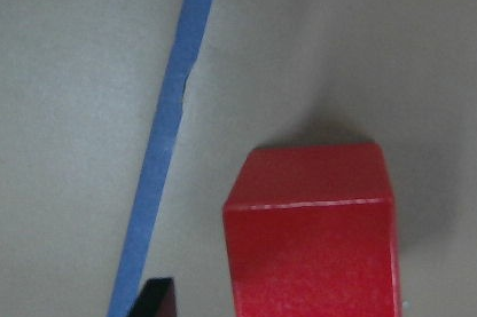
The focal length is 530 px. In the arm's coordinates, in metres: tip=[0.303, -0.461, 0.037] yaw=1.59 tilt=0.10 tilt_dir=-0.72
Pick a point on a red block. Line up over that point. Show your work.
Red block: pixel (309, 209)
Going straight down, the gripper lands at: (334, 288)
Error right in the image: about -0.007 m
Error up in the image: about 0.028 m
Image right, in the arm's axes = (cos(yaw), sin(yaw)) = (cos(1.59), sin(1.59)) = (-0.019, 1.000)
Image up, in the arm's axes = (-sin(yaw), cos(yaw)) = (-1.000, -0.019)
Move = error right * image right + error up * image up = -0.007 * (-0.019, 1.000) + 0.028 * (-1.000, -0.019) = (-0.028, -0.008) m
New position = tip + move = (0.303, -0.461) + (-0.028, -0.008) = (0.275, -0.469) m
Distance to move = sqrt((-0.028)^2 + (-0.008)^2) = 0.029 m
Lined up before moving (within 0.02 m)? 0.029 >= 0.02, so no
